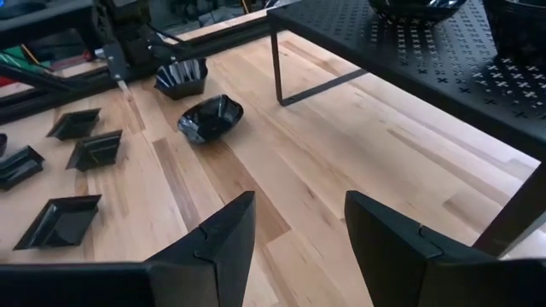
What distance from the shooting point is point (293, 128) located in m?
0.381

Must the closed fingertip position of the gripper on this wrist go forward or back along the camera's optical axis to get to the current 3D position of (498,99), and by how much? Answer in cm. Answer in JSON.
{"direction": "forward", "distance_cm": 5.3}

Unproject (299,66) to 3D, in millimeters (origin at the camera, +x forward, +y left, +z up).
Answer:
(509, -39, 160)

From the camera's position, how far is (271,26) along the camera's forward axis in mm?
338

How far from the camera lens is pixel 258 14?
712mm

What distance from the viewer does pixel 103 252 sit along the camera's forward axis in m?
0.272

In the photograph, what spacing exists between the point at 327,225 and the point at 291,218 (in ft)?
0.118

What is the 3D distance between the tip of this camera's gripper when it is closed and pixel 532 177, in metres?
0.133

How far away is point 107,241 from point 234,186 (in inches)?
5.54

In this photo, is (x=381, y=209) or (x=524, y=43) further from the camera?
(x=524, y=43)

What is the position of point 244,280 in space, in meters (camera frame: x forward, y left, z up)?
(0.087, 0.011, -0.040)

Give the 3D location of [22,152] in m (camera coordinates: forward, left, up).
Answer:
(0.382, 0.358, 0.002)

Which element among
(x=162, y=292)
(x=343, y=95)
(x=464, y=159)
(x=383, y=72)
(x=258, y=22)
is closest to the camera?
(x=162, y=292)

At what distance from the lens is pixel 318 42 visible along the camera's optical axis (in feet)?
0.886

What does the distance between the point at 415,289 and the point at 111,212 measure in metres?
0.331

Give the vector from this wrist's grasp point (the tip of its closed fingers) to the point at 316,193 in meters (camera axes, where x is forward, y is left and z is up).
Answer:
(0.188, -0.031, -0.024)

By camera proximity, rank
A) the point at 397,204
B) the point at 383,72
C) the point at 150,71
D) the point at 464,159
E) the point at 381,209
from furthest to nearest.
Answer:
the point at 150,71, the point at 464,159, the point at 397,204, the point at 383,72, the point at 381,209

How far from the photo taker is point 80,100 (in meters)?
0.508

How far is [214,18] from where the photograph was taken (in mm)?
3117

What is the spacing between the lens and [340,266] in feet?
0.779

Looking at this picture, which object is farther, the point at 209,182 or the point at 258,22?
the point at 258,22

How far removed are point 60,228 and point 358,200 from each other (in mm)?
332

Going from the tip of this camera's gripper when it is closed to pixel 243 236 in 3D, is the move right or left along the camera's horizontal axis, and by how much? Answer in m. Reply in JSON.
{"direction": "left", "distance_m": 0.021}

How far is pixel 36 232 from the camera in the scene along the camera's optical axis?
0.923 ft

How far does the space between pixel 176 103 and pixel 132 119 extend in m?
0.072

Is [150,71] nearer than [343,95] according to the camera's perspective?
No

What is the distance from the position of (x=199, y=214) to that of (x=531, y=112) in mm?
279
